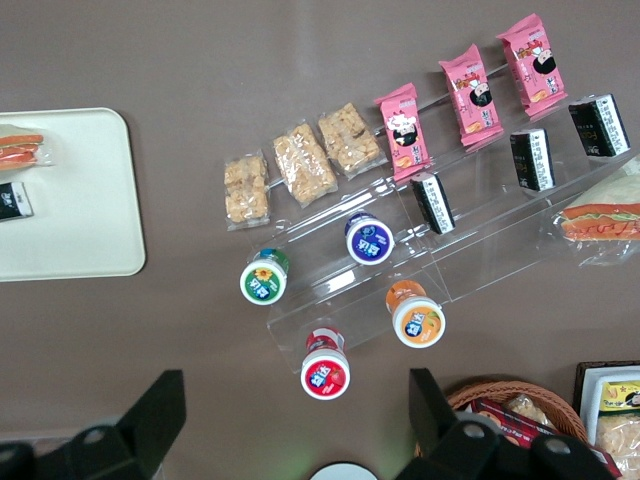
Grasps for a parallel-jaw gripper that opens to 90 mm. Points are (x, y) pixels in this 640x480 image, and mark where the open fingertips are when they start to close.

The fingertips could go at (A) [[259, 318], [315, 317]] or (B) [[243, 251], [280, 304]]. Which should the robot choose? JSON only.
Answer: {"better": "B", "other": "misses"}

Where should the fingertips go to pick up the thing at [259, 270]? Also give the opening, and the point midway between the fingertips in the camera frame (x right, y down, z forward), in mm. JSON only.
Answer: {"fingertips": [[240, 263], [292, 289]], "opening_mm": 76, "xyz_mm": [-74, 46, 498]}

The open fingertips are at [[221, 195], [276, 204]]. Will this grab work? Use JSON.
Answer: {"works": true}

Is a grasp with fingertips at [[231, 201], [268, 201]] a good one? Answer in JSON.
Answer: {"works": false, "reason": "too_narrow"}

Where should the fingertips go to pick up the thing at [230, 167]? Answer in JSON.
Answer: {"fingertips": [[220, 193], [276, 188]]}

